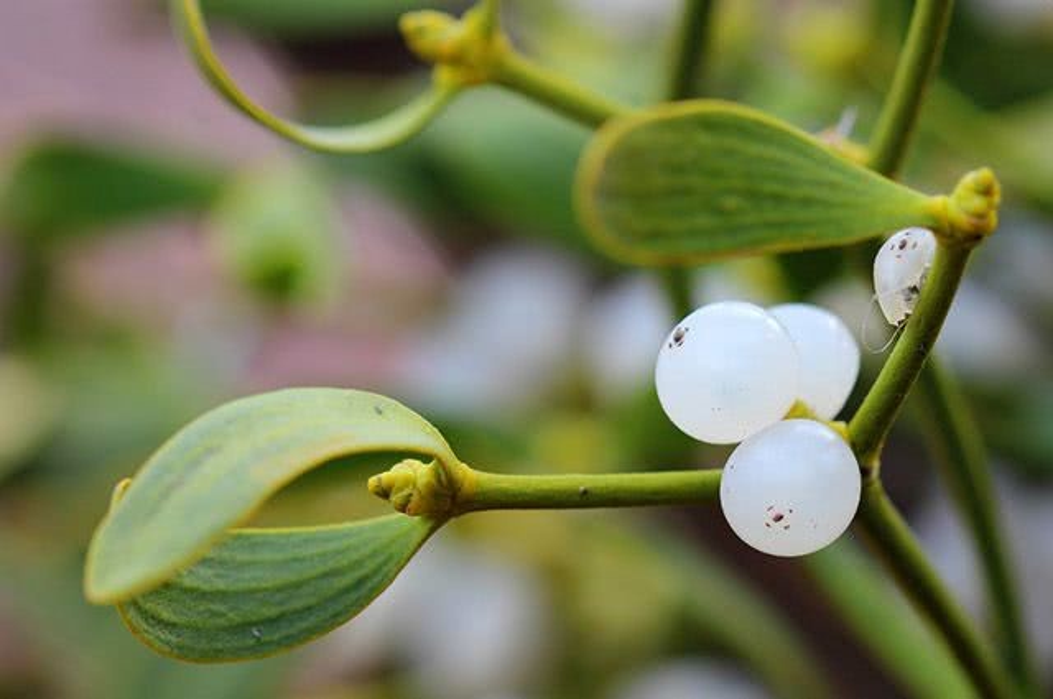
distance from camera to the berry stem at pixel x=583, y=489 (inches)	5
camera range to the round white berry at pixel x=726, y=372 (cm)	14
